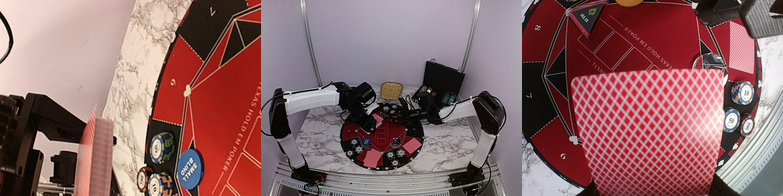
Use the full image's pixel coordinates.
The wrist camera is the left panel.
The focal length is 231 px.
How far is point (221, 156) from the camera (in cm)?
22.6
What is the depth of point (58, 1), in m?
0.544
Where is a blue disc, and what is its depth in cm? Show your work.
Location: (190, 168)
Edge pixels: (191, 148), (191, 190)
Size in pixels = 190 - 148 = 42 px
Real size ~ 4.9 cm
Distance from the camera = focal length * real size / size in pixels = 231 * 4.9 / 42 = 27.0 cm
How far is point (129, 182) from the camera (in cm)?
43.9
